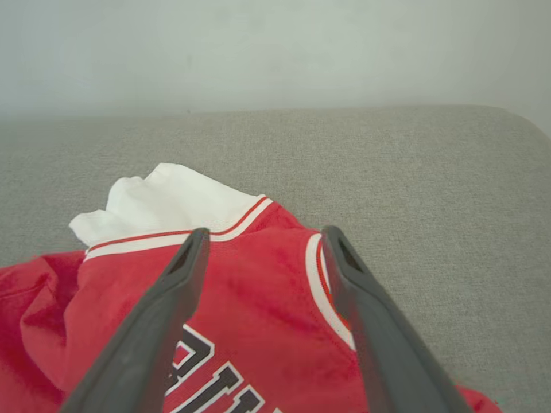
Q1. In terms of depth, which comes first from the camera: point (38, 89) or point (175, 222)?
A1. point (175, 222)

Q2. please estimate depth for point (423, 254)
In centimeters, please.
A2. 23.3

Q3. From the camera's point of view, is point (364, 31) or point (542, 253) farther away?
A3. point (364, 31)

